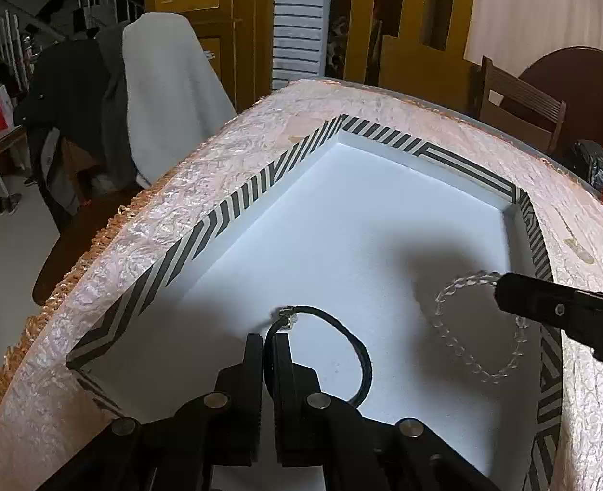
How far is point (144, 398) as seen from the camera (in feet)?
0.38

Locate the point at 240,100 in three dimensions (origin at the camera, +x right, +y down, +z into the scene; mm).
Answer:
(-225, -577, 1051)

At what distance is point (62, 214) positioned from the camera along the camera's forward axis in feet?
2.36

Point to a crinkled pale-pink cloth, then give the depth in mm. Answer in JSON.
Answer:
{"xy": [221, 169], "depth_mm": 265}

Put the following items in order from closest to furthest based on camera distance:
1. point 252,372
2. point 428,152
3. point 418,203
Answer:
1. point 252,372
2. point 418,203
3. point 428,152

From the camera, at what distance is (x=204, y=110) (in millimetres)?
751

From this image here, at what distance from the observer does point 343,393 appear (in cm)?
13.2

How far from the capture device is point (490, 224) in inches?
9.94

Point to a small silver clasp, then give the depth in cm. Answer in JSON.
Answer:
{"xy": [288, 315], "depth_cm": 16.0}

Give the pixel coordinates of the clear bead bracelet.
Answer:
(452, 338)

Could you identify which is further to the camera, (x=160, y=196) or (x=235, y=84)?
(x=235, y=84)

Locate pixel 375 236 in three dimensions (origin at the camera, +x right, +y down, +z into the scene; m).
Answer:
(0.056, -0.007, 0.216)

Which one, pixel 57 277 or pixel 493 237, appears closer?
pixel 493 237

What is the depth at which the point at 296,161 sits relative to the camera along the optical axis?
243 millimetres

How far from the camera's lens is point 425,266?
20.1 cm

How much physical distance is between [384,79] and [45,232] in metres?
1.82

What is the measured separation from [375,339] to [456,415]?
0.07 meters

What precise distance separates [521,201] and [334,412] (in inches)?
12.14

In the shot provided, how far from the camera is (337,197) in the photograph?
24.6 cm

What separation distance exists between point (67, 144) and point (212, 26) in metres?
0.65
